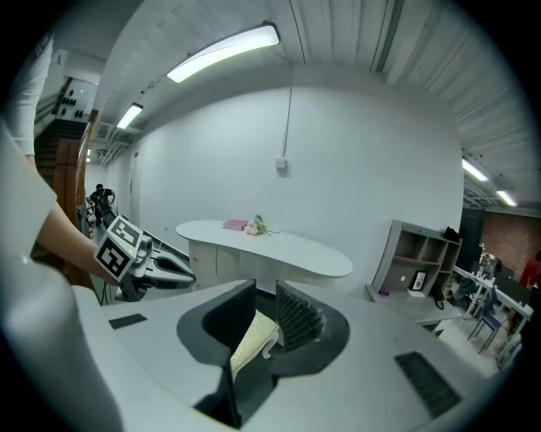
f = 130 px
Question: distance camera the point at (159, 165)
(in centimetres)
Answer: About 160.5 cm

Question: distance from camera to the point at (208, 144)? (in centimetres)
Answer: About 125.1 cm

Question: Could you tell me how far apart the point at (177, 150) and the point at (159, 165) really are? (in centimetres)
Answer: About 53.0 cm

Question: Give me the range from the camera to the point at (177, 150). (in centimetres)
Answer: About 143.3 cm

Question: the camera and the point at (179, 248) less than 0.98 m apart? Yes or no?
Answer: No

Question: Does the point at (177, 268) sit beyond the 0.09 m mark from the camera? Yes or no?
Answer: Yes

